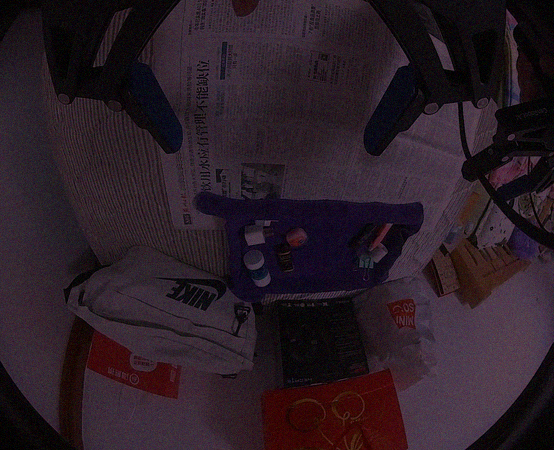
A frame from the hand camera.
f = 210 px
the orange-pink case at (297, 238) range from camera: 14 inches
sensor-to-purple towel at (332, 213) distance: 12 inches
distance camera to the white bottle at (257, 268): 15 inches
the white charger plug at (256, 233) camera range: 13 inches
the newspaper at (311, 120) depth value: 10 inches
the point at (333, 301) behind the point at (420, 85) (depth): 19 inches
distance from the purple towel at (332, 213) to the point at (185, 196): 9 inches
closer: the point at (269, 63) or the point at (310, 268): the point at (269, 63)
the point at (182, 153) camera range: 10 inches
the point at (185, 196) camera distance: 12 inches
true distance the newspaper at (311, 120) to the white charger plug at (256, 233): 7 inches
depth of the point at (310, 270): 17 inches
